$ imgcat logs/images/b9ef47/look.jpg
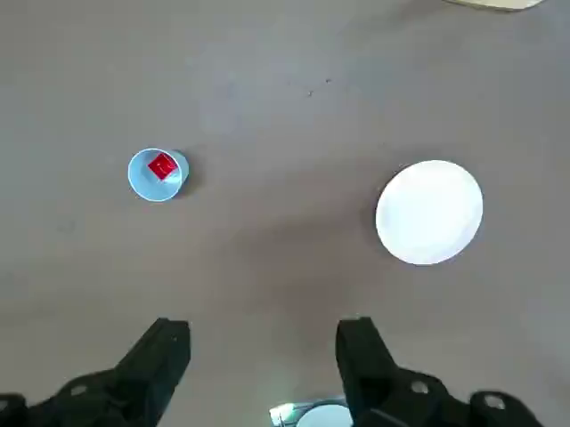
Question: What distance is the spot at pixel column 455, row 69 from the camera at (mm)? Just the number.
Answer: 536

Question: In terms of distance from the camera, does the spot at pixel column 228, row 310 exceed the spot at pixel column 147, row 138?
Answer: yes

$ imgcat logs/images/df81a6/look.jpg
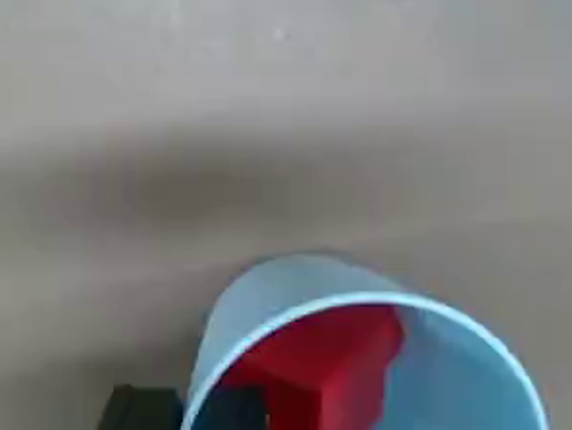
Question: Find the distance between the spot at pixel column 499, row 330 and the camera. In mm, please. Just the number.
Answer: 234

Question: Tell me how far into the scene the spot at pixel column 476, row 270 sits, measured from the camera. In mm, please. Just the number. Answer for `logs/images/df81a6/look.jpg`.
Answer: 231

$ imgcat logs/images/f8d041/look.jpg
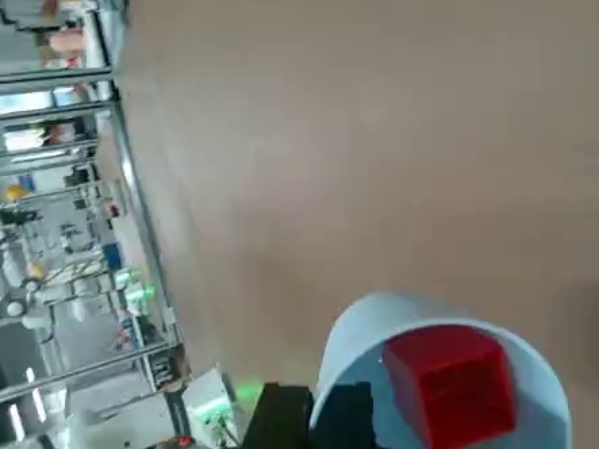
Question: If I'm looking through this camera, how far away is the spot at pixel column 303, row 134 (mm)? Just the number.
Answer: 533

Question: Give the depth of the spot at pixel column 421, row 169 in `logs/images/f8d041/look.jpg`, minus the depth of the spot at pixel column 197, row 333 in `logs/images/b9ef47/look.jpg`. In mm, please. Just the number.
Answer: -291

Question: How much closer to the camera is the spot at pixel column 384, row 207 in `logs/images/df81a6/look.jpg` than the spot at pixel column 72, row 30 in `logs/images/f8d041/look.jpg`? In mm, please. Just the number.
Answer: 2617

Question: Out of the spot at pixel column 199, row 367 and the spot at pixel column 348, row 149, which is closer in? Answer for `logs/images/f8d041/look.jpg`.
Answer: spot at pixel column 348, row 149

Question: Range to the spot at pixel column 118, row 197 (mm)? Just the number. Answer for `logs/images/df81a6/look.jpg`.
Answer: 217

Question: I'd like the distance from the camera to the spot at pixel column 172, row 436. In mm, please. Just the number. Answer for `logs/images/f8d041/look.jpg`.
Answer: 1212

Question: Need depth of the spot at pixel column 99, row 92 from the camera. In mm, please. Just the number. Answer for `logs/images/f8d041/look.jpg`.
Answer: 2467

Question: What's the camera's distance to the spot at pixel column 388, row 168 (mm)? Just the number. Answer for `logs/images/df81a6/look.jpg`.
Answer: 223

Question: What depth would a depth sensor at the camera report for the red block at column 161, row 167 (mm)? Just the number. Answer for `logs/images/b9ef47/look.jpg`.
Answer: 516

